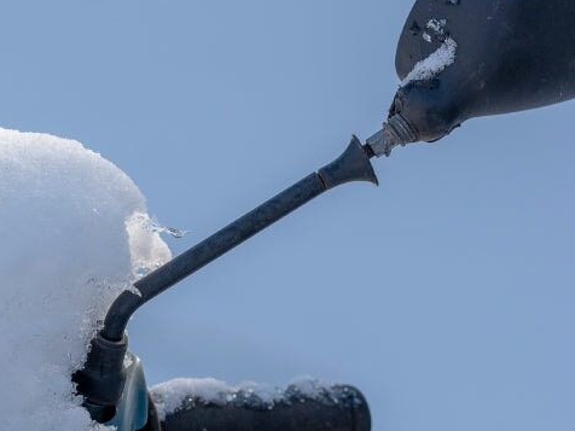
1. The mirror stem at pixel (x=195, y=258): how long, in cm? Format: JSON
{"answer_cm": 15.6}
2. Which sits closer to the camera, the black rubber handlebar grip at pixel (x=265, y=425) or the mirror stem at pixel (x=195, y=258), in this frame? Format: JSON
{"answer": "mirror stem"}
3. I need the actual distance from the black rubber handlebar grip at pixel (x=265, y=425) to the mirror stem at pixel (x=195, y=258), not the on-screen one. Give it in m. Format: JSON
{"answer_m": 0.200}
